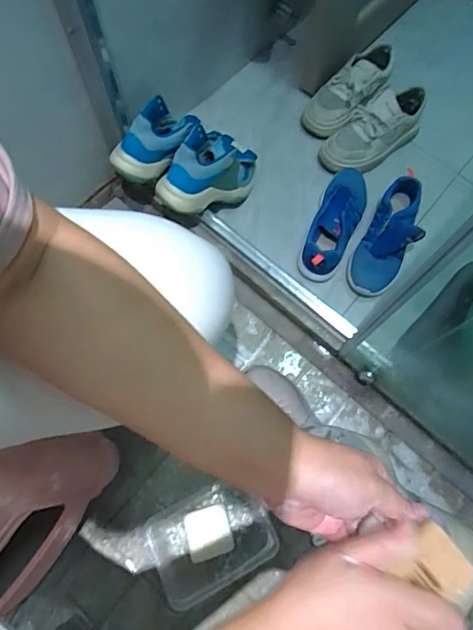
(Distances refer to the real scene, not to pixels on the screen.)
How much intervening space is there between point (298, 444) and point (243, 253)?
603 millimetres

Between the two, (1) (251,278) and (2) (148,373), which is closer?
(2) (148,373)

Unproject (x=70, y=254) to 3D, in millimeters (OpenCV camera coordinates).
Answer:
(-113, -42, 315)

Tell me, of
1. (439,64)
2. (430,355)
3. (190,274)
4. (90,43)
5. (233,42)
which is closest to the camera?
(190,274)

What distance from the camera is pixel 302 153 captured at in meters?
1.058

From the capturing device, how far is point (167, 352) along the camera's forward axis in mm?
320

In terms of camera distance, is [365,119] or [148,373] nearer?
[148,373]

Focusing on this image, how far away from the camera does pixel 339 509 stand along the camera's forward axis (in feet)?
1.142

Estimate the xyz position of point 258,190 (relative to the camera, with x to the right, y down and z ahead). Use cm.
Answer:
(4.9, -28.8, 103.5)

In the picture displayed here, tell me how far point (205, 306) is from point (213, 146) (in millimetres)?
579

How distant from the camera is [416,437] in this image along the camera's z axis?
894 millimetres

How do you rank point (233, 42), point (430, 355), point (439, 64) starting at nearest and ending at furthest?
point (430, 355)
point (233, 42)
point (439, 64)

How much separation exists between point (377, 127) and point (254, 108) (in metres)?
0.322

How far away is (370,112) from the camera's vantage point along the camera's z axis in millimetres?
952

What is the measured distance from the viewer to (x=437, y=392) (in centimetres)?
88.3

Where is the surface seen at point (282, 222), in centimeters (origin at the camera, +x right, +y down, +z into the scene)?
(10.0, -20.4, 98.5)

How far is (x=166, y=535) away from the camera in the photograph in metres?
0.822

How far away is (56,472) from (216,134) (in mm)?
693

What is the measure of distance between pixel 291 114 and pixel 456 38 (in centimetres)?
55.2

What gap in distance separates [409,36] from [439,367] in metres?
0.899

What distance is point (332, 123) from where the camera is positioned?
1.027 metres

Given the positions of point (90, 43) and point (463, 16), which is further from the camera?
point (463, 16)

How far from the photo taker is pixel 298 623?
32.9 centimetres
